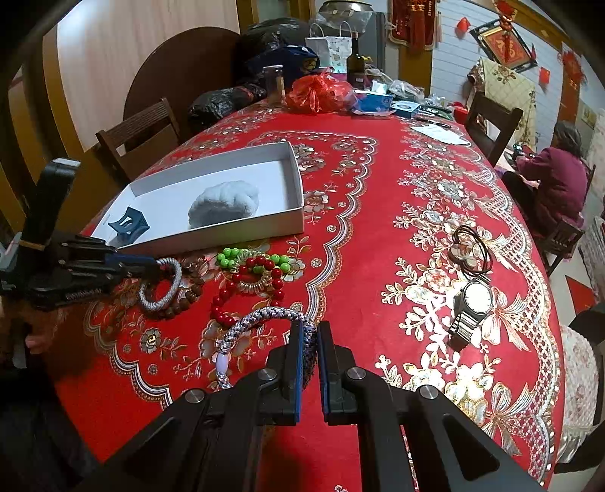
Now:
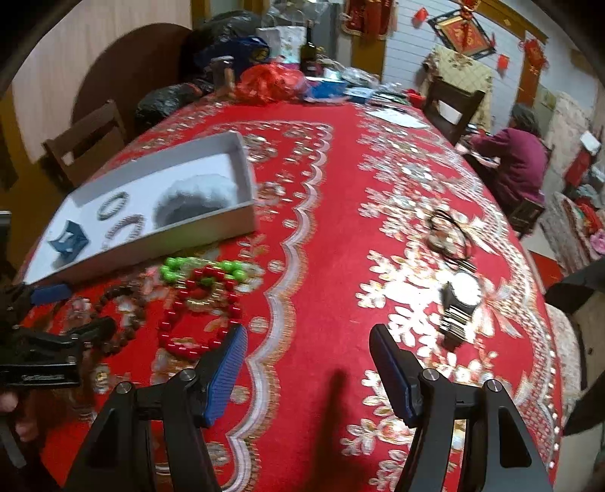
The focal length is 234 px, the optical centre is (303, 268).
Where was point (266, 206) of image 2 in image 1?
[313, 212]
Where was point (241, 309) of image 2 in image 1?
[284, 294]
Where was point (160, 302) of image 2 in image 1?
[216, 282]
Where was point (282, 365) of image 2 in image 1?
hidden
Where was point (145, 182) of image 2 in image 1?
[203, 180]
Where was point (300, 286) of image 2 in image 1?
[334, 281]
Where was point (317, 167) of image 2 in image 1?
[360, 180]
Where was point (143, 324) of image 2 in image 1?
[198, 299]
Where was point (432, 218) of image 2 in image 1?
[458, 233]
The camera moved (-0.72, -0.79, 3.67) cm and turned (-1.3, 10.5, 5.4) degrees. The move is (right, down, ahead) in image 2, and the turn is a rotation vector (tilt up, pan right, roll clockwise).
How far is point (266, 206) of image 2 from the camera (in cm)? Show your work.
Same point in image 1: (313, 212)
Lens distortion: small
With the camera's turn undone = (313, 212) rotated by (1.3, -10.5, -5.4) degrees = (264, 207)
Parallax in x = 264 - 266 = -2 px, too small to triangulate
Depth by eye ≈ 23.8 cm
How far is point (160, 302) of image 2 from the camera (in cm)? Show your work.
Same point in image 1: (216, 282)
Lens distortion: too large to triangulate
Depth by eye ≈ 16.5 cm
